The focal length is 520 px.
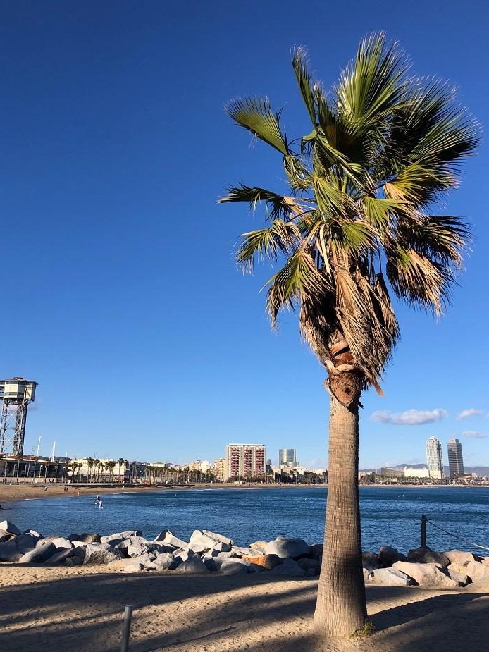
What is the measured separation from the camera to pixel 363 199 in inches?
298

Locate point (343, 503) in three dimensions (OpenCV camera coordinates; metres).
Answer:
(1.31, 2.35, 6.97)

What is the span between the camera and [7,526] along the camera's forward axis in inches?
792

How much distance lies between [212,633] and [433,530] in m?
33.8

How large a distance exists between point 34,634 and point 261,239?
6292 mm

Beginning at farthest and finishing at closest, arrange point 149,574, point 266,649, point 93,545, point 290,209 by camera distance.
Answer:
1. point 93,545
2. point 149,574
3. point 290,209
4. point 266,649

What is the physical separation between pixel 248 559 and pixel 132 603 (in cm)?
639

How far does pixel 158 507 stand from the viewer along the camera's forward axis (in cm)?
6256

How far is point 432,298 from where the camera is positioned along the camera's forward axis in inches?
283

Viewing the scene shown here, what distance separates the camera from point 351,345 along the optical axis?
693 centimetres

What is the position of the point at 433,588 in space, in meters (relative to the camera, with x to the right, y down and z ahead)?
(4.06, 5.64, 11.33)

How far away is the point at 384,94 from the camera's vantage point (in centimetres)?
710

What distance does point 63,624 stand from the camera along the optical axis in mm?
7355

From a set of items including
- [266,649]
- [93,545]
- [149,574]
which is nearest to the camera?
[266,649]

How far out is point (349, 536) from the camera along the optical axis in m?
6.89

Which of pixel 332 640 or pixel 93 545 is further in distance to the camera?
pixel 93 545

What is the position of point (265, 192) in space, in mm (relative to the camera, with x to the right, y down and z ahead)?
(340, -2107, 8253)

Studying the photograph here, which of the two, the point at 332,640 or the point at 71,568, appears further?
the point at 71,568

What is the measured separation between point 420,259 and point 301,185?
2159mm

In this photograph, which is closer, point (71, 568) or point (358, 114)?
point (358, 114)

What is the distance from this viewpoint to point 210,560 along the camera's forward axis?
13847 millimetres

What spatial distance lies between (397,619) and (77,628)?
14.7 feet

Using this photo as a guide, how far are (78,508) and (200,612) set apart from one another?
51320 millimetres
